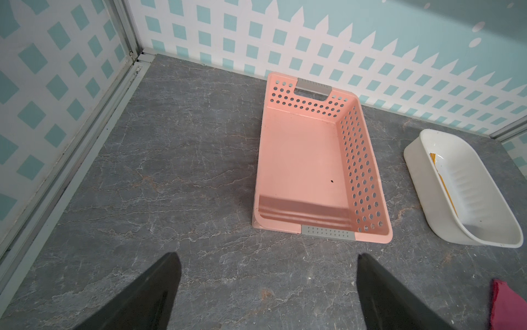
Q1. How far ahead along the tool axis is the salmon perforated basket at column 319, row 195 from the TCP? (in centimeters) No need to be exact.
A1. 24 cm along the approach axis.

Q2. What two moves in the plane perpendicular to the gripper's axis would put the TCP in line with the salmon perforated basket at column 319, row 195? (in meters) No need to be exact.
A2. Move 0.11 m right and 0.14 m down.

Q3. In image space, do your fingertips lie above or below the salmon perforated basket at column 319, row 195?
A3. The fingertips appear below the salmon perforated basket at column 319, row 195 in the photo.

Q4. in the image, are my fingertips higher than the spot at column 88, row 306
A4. Yes.

